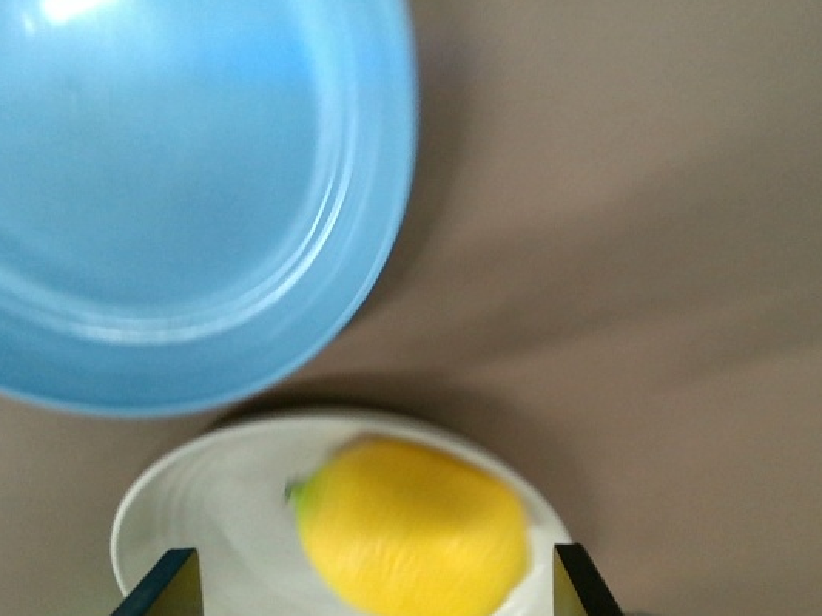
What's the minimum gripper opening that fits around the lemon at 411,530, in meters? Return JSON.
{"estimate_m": 0.091}
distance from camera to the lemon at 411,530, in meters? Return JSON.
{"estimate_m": 0.211}
